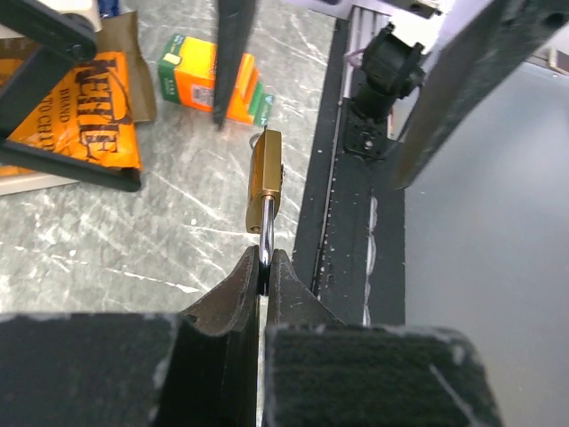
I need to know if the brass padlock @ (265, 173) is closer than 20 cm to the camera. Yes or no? Yes.
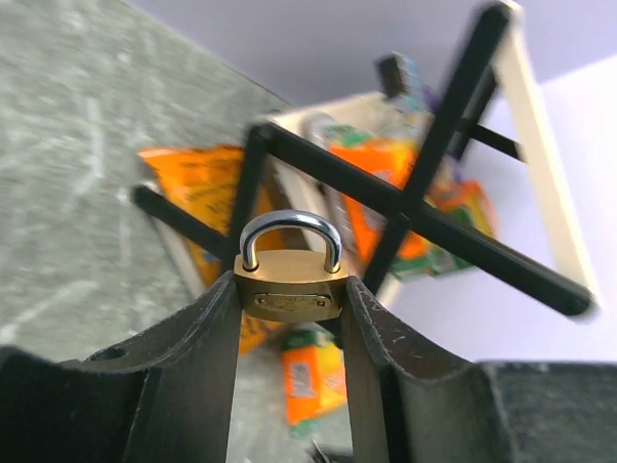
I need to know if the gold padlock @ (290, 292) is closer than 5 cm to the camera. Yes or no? No.
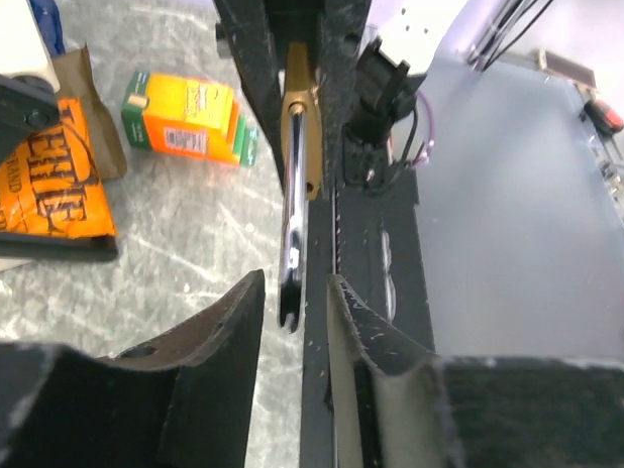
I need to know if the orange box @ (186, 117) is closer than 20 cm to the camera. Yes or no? No.
